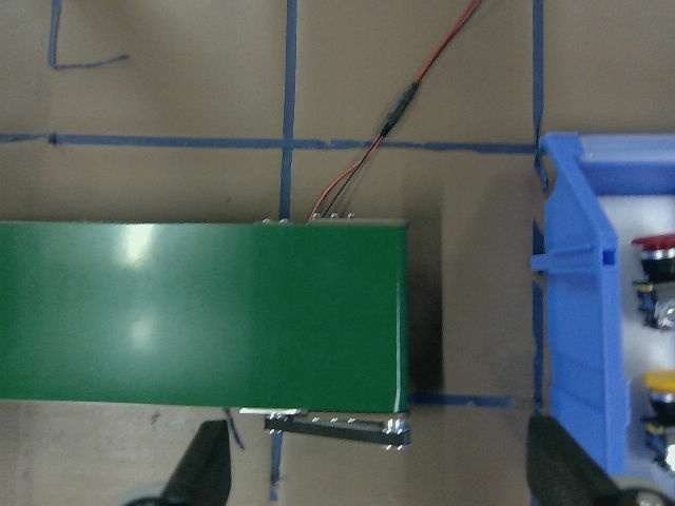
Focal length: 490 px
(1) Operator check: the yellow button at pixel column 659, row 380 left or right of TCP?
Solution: right
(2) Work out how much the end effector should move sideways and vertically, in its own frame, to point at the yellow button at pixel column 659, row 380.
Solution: 25.0 cm to the right, 7.3 cm down
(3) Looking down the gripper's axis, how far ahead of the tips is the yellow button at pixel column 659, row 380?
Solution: 23.5 cm
